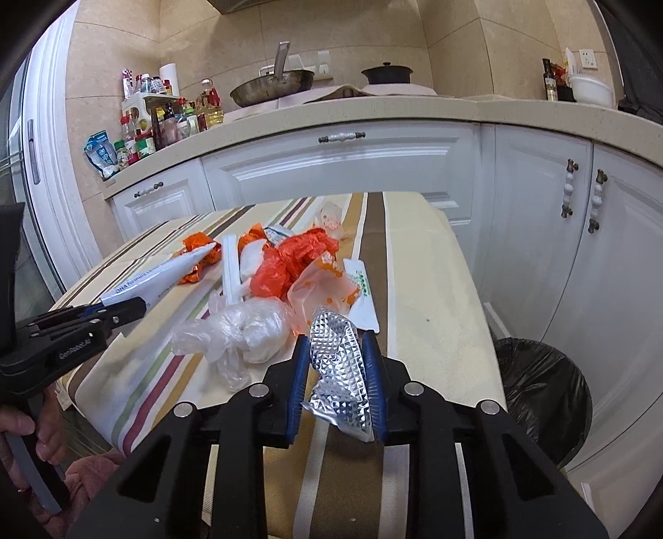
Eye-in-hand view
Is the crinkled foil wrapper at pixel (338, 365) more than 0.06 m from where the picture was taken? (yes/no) yes
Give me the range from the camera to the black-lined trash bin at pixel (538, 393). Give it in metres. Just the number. 0.339
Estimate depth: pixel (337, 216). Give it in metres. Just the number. 0.392
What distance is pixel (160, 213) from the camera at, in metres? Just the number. 0.642
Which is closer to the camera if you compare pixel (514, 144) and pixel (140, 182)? pixel (514, 144)
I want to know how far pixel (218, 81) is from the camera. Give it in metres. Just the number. 0.854
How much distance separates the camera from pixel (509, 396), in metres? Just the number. 0.365
